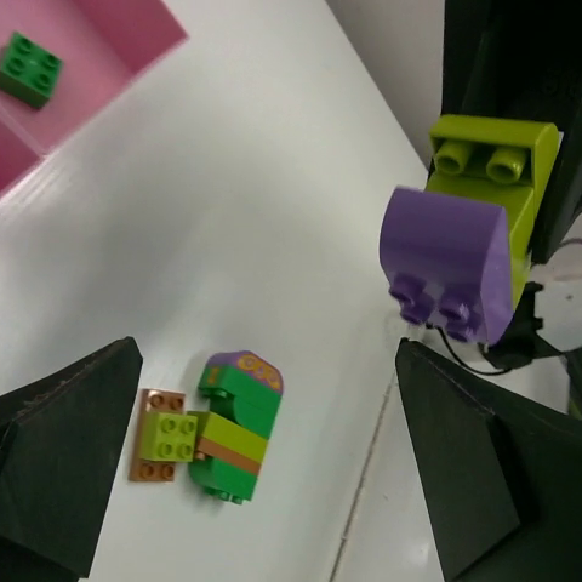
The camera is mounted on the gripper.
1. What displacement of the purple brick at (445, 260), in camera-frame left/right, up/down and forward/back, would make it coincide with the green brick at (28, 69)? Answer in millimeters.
left 207 millimetres, then up 132 millimetres, then forward 171 millimetres
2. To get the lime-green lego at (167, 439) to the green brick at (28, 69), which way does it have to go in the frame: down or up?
up
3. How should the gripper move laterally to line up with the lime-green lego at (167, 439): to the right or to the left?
left
